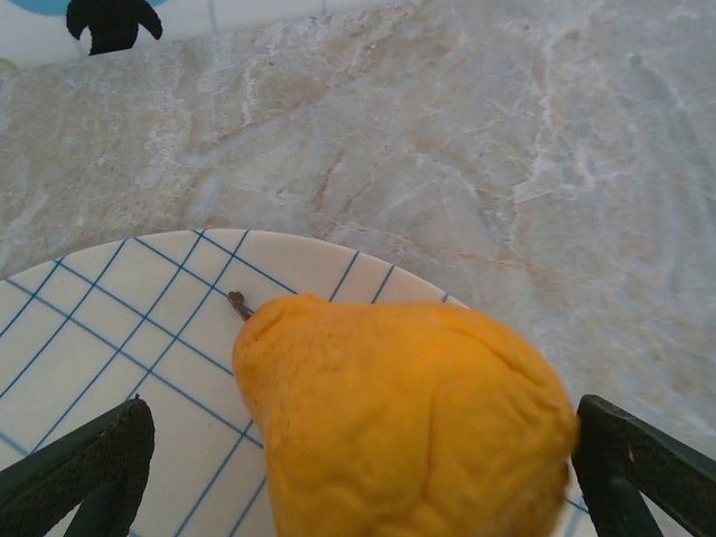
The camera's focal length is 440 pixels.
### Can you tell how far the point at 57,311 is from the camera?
Roughly 137 mm from the viewpoint.

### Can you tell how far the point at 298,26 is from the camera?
Roughly 211 mm from the viewpoint.

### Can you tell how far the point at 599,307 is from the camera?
Roughly 157 mm from the viewpoint.

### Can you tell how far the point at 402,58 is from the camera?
Roughly 205 mm from the viewpoint.

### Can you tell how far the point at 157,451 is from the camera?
Roughly 125 mm from the viewpoint.

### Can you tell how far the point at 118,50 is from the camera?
Roughly 219 mm from the viewpoint.

